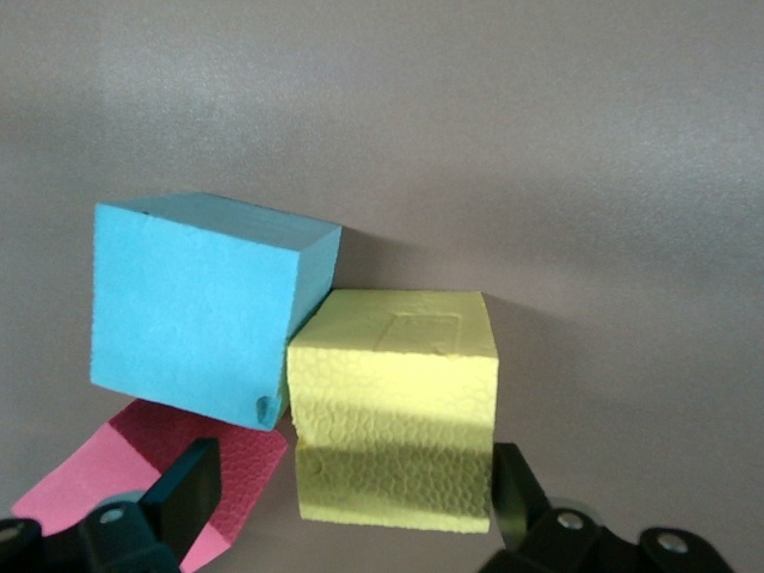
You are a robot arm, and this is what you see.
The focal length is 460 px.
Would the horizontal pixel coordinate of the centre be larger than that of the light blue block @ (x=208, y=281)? yes
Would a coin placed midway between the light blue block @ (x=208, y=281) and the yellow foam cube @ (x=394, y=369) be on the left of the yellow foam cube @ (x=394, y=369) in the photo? yes
